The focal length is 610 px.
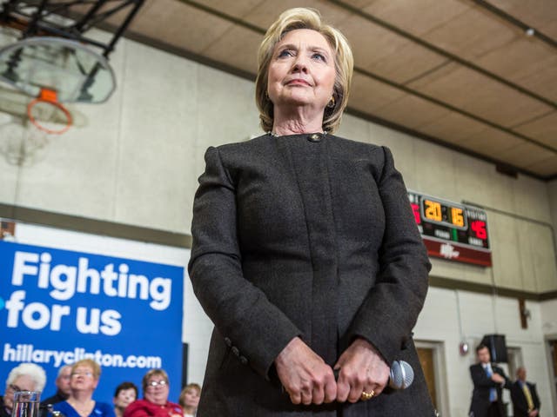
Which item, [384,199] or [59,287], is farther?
[59,287]

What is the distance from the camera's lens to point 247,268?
1.06 m

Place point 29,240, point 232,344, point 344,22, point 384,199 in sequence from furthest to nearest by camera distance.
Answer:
point 344,22
point 29,240
point 384,199
point 232,344

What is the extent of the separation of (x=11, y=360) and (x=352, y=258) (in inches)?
202

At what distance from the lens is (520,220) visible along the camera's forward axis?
10984mm

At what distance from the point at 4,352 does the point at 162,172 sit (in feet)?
8.25

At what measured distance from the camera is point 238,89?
7.90 meters

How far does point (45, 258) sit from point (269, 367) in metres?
5.37

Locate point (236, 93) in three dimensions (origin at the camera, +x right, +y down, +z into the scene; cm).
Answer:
(-54, -148, 786)

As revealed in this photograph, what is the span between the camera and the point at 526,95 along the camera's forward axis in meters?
8.70

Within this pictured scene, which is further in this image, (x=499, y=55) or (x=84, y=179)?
(x=499, y=55)

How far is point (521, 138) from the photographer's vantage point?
10.1 meters

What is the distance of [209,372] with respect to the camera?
40.7 inches

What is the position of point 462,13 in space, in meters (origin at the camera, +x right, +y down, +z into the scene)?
(2.06, -2.19, 6.83)

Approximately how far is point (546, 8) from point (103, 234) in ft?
17.7

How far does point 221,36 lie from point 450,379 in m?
5.76

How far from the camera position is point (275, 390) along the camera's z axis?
925 millimetres

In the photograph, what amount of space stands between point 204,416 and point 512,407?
9738 mm

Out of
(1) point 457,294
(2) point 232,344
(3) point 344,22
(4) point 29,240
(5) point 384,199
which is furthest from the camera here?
(1) point 457,294

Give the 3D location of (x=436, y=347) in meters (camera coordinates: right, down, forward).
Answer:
(2.33, 2.06, 9.02)

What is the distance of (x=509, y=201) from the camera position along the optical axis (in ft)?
36.1

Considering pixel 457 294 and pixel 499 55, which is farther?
pixel 457 294

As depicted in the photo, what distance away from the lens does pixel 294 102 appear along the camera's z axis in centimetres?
123
